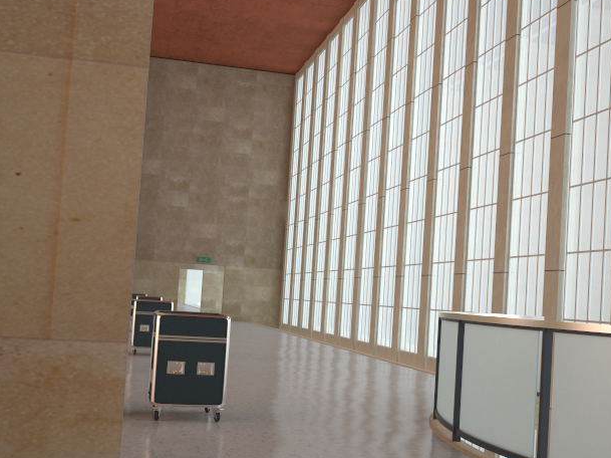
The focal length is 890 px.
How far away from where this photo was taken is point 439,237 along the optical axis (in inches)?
1232

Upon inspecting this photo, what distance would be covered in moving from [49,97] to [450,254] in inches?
962

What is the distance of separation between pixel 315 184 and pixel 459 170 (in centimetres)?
2392

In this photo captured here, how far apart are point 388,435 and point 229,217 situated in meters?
49.3

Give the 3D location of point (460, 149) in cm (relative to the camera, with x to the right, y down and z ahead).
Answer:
(528, -272, 3012)

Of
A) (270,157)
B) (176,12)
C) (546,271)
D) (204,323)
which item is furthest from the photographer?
(270,157)

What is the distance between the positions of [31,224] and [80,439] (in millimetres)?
1602

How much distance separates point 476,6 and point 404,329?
41.2 feet

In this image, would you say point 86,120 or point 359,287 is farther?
point 359,287

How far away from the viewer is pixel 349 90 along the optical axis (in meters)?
46.1

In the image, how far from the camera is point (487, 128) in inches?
1099

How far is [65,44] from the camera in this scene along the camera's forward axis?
6.74 metres

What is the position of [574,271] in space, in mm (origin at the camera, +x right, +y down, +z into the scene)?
(6671, 1056, 21626)

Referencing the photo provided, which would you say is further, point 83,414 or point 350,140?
point 350,140

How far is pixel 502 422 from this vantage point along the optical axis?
10.5m

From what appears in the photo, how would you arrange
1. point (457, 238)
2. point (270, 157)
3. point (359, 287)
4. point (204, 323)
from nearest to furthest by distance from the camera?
point (204, 323) → point (457, 238) → point (359, 287) → point (270, 157)

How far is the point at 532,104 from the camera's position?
24793 millimetres

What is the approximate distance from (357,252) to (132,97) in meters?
35.4

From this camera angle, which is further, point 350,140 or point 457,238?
point 350,140

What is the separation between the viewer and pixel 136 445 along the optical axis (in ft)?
34.9

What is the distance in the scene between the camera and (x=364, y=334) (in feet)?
131

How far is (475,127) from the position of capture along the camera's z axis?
94.8ft

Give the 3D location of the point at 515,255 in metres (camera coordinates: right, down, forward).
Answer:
(6.01, 0.76, 25.09)
